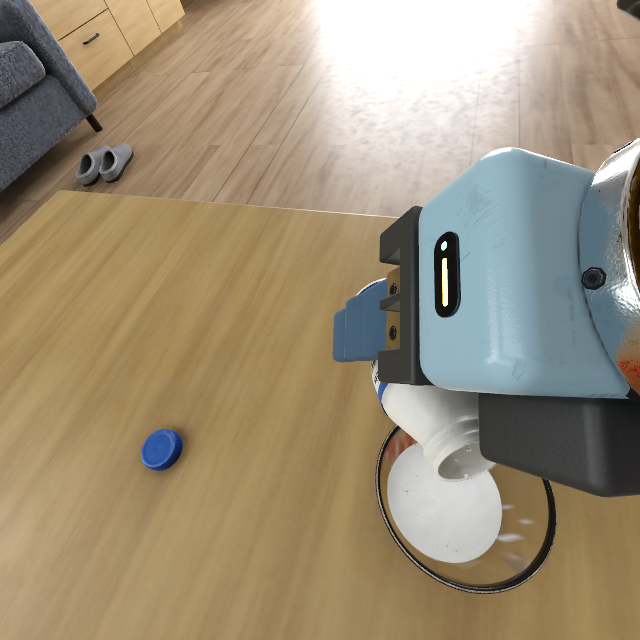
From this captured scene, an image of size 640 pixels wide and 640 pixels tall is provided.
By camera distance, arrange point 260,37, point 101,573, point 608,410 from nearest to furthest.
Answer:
1. point 608,410
2. point 101,573
3. point 260,37

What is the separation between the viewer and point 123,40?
205.6 cm

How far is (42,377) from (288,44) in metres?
2.410

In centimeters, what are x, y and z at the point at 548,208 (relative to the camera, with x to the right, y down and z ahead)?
(4.3, -2.1, 6.1)

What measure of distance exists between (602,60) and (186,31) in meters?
2.736

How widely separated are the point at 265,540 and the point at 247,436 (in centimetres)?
7.7

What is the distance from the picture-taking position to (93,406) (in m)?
0.322

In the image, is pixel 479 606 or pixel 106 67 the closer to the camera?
pixel 479 606

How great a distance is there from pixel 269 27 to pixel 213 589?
2.975 metres

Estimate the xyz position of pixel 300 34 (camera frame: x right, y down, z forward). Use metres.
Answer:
(-0.123, -1.800, 2.057)

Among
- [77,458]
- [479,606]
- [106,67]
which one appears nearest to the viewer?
[479,606]

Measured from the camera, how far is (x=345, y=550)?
0.739 feet

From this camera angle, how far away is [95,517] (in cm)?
26.5

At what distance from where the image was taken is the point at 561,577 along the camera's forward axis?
7.85 inches

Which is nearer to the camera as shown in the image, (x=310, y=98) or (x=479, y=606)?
(x=479, y=606)

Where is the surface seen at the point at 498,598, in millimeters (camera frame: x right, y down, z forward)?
(109, 170, 199)

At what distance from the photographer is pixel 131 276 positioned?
414 millimetres

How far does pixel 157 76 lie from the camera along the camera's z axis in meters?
2.100

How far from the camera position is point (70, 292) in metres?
0.418

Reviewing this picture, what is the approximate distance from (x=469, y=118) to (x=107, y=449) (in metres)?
1.533

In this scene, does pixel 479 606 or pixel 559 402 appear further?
pixel 479 606

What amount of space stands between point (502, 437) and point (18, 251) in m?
0.653

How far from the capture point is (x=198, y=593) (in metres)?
0.227
